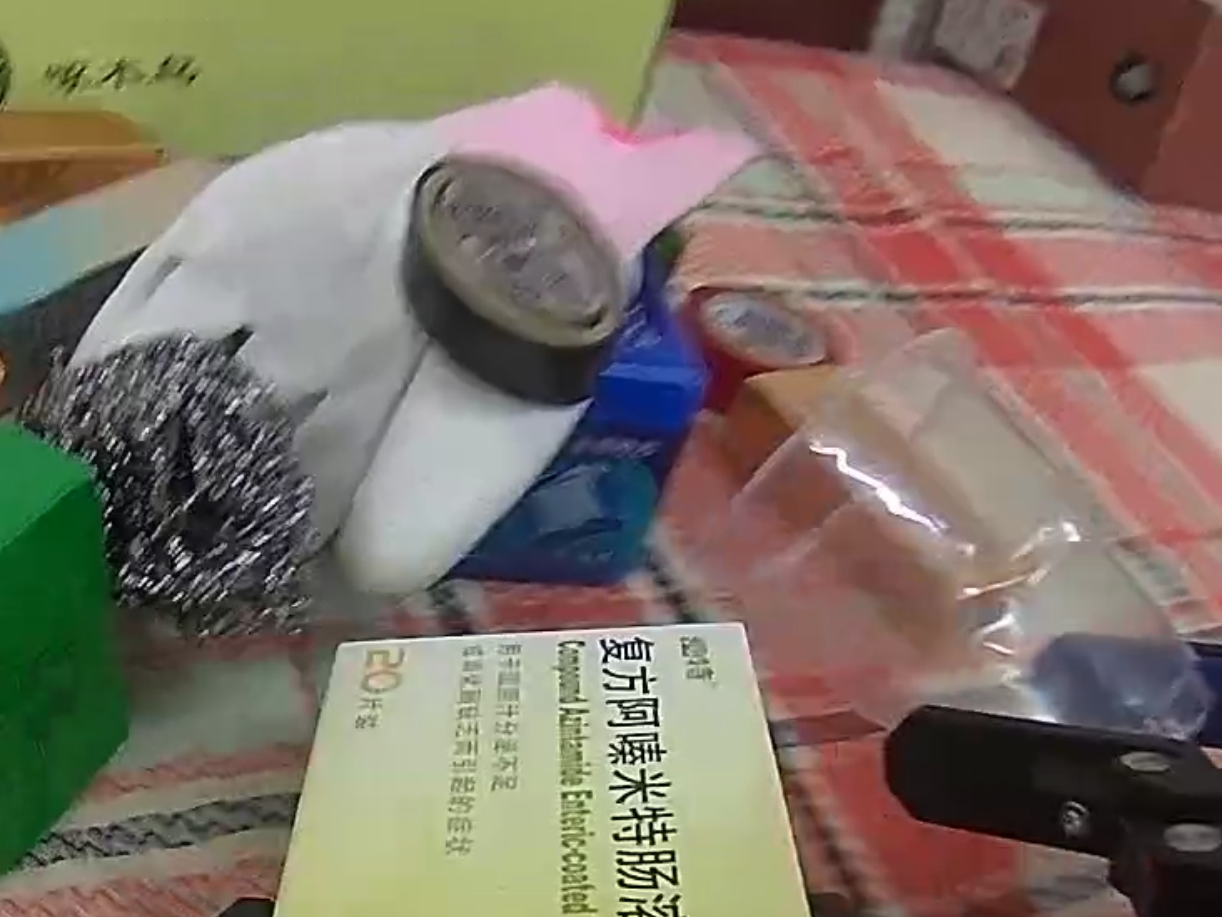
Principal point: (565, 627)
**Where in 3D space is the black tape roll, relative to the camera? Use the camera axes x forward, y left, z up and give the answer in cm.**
20.2, 0.3, 5.4

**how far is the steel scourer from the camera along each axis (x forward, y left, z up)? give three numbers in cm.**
18.3, 5.3, 2.2

